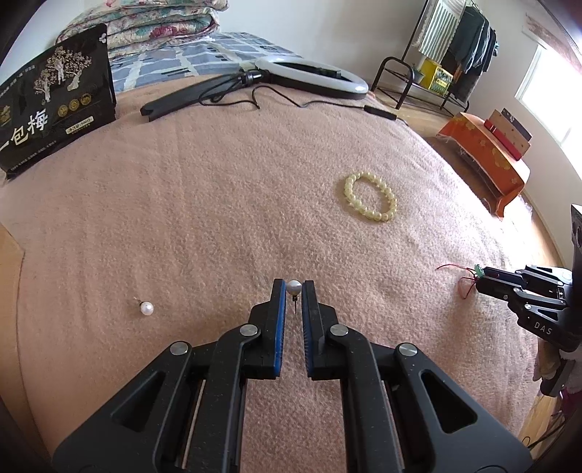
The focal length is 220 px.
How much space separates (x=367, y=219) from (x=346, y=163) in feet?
0.257

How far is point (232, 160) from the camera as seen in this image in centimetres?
20.0

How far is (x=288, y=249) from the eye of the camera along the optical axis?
0.157 metres

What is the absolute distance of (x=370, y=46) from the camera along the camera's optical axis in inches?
53.96

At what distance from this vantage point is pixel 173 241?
0.141m

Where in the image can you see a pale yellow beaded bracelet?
(370, 196)

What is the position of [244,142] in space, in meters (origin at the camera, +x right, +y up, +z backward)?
(-0.049, 0.092, -0.221)

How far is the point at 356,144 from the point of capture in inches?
10.36

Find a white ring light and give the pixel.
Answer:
(313,74)

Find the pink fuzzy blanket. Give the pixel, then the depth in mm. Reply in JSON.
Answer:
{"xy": [203, 203], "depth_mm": 165}

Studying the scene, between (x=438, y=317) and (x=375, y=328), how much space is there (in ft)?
0.220

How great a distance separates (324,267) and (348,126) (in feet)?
0.753

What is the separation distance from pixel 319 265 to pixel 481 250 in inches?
9.10

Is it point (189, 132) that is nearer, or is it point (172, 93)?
point (189, 132)

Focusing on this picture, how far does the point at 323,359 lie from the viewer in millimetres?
71

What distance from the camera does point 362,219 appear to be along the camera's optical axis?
0.618 ft

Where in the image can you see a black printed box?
[54, 109]

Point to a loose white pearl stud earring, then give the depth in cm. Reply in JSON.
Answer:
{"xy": [147, 308], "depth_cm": 10.9}

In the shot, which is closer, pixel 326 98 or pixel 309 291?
pixel 309 291

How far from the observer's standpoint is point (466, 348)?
13.3 cm

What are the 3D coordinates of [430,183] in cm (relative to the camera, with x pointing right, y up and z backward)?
(18.6, 6.1, -25.6)

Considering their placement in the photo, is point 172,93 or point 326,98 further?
point 326,98
